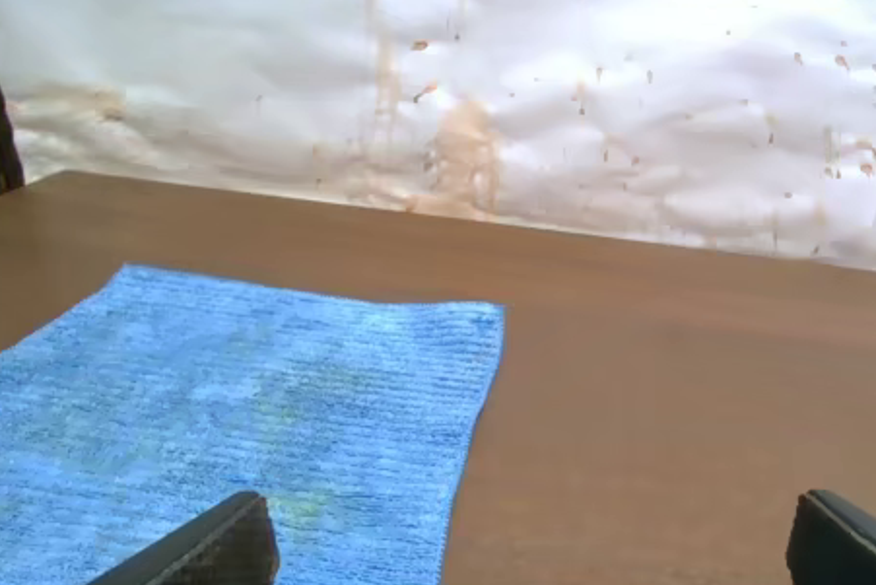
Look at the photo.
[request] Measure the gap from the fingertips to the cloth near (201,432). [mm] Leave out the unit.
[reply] 298
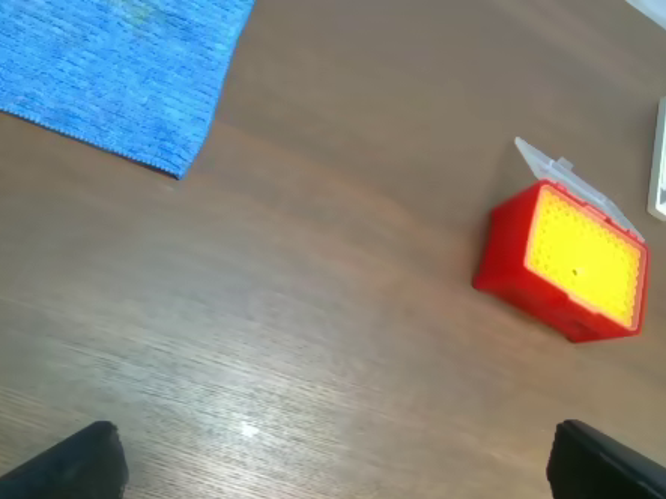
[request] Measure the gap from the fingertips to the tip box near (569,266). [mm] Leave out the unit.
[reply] 339
